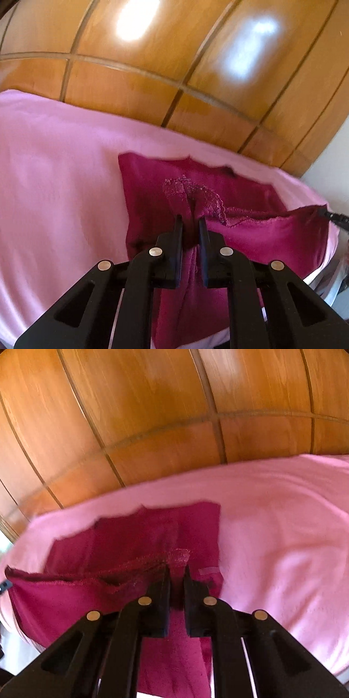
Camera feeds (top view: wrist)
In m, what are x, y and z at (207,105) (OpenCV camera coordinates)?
(0.112, -0.246, 0.541)

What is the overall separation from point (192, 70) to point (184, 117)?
0.562 ft

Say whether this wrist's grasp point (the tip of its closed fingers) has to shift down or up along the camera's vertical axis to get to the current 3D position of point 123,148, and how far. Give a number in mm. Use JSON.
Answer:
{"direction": "up", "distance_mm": 92}

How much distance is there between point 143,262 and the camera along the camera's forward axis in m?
0.067

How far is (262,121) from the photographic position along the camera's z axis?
2.078 feet

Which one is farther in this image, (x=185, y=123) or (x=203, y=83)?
(x=185, y=123)

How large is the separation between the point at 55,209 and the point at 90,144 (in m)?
0.165

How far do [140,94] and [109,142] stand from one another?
22.9 centimetres

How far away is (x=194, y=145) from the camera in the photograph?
0.521m

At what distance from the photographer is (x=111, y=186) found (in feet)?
0.809

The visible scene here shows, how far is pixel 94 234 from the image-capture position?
178 mm

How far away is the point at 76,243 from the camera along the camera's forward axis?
6.23 inches

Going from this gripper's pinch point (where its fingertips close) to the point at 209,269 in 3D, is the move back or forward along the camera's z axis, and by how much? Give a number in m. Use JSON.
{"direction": "back", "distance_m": 0.064}

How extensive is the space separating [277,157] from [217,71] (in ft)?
2.095

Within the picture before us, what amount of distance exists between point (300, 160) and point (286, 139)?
32.2 centimetres

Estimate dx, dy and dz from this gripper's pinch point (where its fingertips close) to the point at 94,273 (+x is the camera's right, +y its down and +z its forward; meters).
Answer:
(-0.050, 0.006, -0.072)

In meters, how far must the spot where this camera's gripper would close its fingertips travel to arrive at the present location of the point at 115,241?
0.113

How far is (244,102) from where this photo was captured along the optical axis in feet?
1.825

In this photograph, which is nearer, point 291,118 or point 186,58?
point 186,58

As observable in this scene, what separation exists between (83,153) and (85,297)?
275 mm

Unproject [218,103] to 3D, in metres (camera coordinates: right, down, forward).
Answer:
(0.153, -0.260, 0.542)

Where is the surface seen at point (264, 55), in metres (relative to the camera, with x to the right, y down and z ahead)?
(0.311, -0.441, 0.415)

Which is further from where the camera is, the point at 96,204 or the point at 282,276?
the point at 96,204

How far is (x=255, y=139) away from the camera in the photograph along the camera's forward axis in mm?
698

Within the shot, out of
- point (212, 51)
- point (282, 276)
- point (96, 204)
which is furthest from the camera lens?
point (212, 51)

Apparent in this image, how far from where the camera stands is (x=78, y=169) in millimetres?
238

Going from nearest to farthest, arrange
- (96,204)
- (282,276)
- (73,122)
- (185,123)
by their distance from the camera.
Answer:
(282,276) → (96,204) → (73,122) → (185,123)
